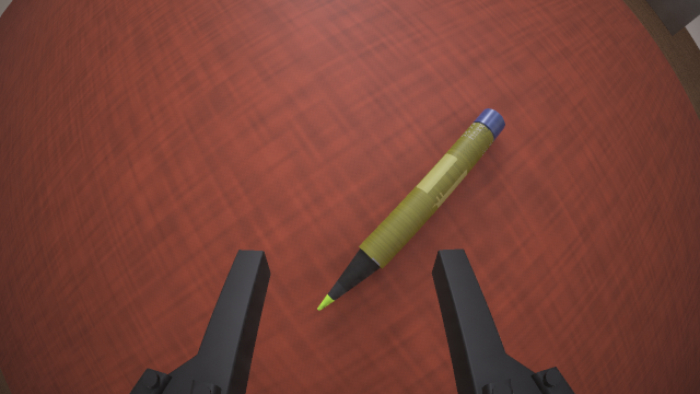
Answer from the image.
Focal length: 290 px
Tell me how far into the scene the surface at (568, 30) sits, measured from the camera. About 16.7 cm
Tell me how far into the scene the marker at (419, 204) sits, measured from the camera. About 12.8 cm
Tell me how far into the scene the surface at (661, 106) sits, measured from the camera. About 15.9 cm
